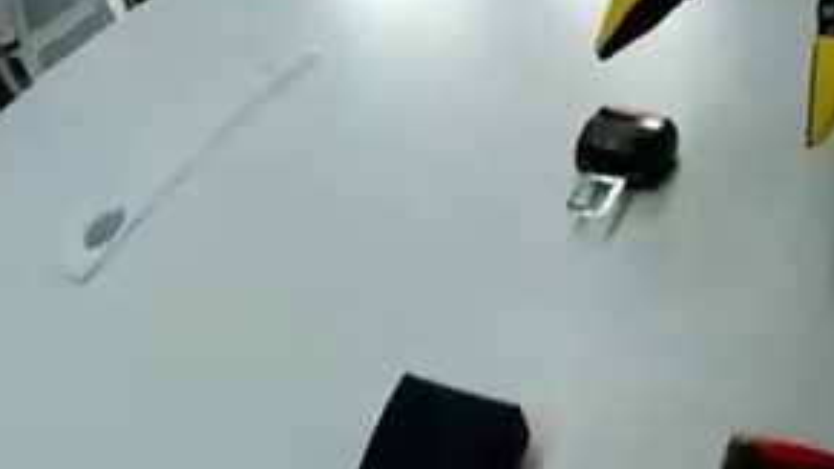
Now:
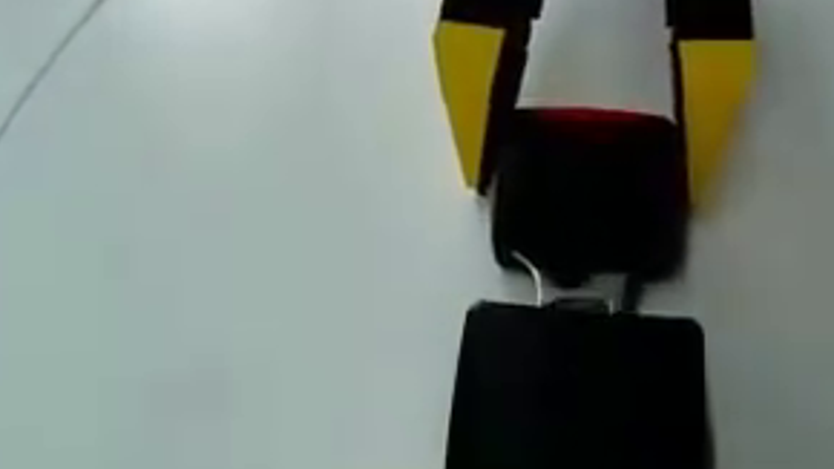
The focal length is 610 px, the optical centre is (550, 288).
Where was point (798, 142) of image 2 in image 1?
[713, 309]
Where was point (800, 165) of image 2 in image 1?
[705, 326]
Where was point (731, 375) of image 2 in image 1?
[576, 452]
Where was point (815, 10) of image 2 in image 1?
[798, 199]
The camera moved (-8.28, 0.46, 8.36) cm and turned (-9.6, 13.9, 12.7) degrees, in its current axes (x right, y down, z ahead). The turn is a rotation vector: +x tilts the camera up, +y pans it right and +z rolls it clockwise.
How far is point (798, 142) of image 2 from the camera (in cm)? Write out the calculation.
In image 1: (713, 309)
Lens distortion: too large to triangulate
Estimated depth ≈ 19.4 cm
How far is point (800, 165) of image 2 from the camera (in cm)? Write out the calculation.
In image 1: (705, 326)
Lens distortion: too large to triangulate
Estimated depth ≈ 18.9 cm
